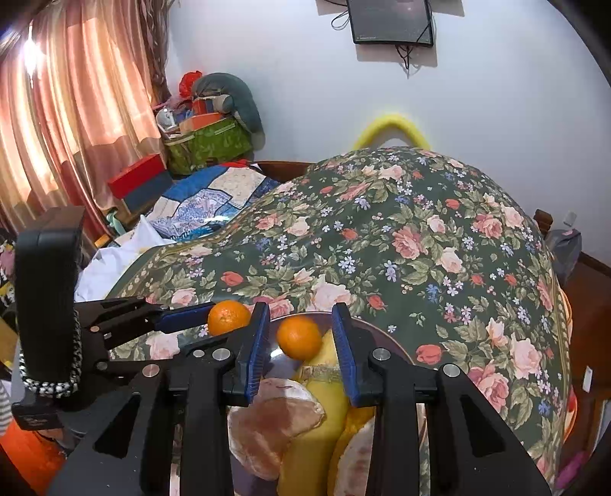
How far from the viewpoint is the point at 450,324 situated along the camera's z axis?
0.21 m

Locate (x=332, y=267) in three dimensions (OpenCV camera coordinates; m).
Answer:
(0.043, 0.019, 0.301)

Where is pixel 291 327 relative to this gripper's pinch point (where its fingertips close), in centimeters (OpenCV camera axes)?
(-0.7, 2.8, 7.0)

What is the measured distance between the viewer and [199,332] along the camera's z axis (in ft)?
0.78

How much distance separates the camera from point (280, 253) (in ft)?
1.15

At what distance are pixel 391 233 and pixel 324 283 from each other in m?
0.12

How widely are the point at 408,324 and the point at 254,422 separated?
18.3 cm

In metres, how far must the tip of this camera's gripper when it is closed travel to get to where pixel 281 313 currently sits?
0.12

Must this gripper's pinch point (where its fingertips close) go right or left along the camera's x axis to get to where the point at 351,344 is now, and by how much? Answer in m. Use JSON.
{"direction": "right", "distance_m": 0.019}

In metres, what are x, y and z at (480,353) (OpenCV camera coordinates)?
(0.190, 0.106, 0.176)

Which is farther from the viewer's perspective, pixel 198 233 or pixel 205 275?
pixel 198 233

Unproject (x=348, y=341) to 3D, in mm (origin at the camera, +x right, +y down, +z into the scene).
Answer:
(19, 34, 85)

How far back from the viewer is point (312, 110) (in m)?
1.23

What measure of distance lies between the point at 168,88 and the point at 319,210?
6.520 feet

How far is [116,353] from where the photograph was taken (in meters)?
0.21

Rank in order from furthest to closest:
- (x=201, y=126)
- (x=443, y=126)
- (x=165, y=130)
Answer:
(x=165, y=130), (x=201, y=126), (x=443, y=126)

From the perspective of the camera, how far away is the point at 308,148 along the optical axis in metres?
1.43

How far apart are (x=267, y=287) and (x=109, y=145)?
172.4cm

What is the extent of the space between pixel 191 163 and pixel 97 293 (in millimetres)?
1192

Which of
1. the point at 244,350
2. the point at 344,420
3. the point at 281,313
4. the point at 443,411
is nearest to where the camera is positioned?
the point at 443,411

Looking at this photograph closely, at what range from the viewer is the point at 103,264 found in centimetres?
56.3

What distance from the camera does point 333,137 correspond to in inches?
50.96

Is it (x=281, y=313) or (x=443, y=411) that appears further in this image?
(x=281, y=313)

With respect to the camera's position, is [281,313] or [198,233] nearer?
[281,313]

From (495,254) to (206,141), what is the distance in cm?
149.1

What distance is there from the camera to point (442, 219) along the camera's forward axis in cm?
32.4

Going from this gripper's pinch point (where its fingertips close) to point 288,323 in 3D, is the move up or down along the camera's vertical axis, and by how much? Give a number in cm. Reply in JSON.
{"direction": "down", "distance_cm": 2.6}
